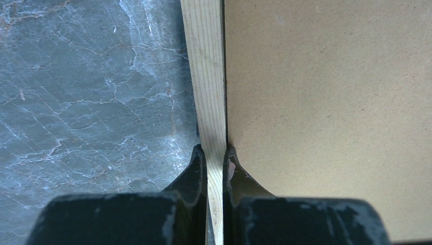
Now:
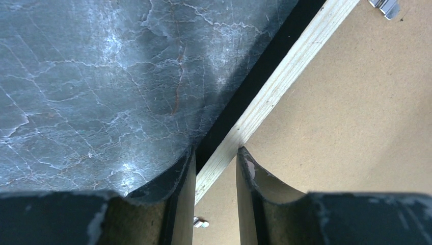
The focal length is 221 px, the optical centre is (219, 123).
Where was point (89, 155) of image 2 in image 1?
[110, 168]
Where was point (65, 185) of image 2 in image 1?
[96, 188]
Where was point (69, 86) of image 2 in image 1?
[84, 118]
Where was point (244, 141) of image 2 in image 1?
moved
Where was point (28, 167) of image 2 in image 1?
[68, 176]
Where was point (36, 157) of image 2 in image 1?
[71, 169]
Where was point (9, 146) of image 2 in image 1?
[52, 161]
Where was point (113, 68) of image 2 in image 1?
[114, 104]
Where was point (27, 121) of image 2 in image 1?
[60, 144]
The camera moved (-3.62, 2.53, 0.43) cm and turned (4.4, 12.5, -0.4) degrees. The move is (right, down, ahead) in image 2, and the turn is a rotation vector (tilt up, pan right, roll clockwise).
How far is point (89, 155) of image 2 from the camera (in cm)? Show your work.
In image 1: (110, 168)
Lens distortion: small
Without the rotation = (110, 168) rotated by (-4.4, -12.5, 0.4) degrees = (38, 193)
Shift in x = 38 - 89 = -51 px
Pixels from centre = 38 - 219 = -181 px
Depth = (focal length * move right - pixels from centre * move ahead) / shift = (221 * (-3.62) - (-181) * 0.43) / (-51) = (-800.02 - (-77.83)) / (-51) = -722.19 / (-51) = 14.2 cm
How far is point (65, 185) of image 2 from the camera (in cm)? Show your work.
In image 1: (96, 188)
Lens distortion: small
Without the rotation = (96, 188) rotated by (-4.4, -12.5, 0.4) degrees = (17, 219)
Shift in x = 17 - 65 = -48 px
Pixels from centre = 17 - 219 = -202 px
Depth = (focal length * move right - pixels from centre * move ahead) / shift = (221 * (-3.62) - (-202) * 0.43) / (-48) = (-800.02 - (-86.86)) / (-48) = -713.16 / (-48) = 14.9 cm
